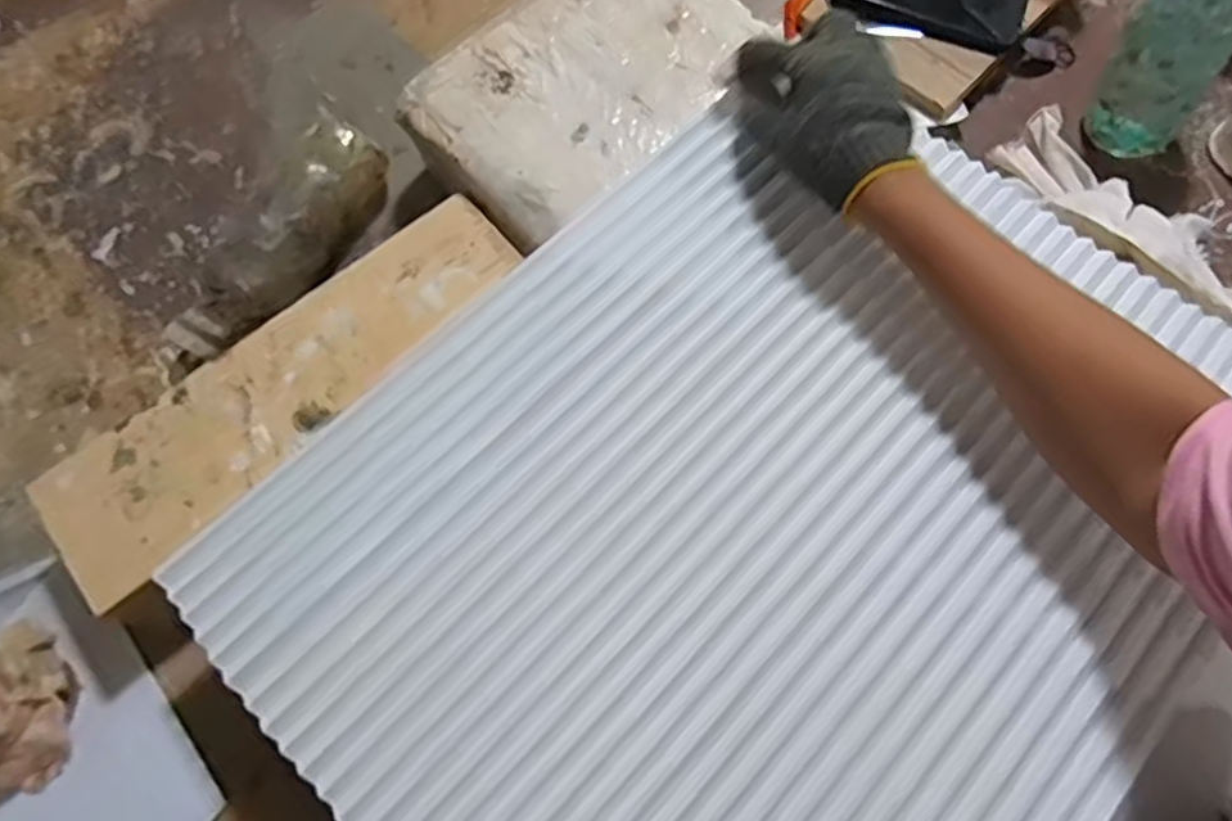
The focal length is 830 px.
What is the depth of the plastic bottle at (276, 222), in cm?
65.1
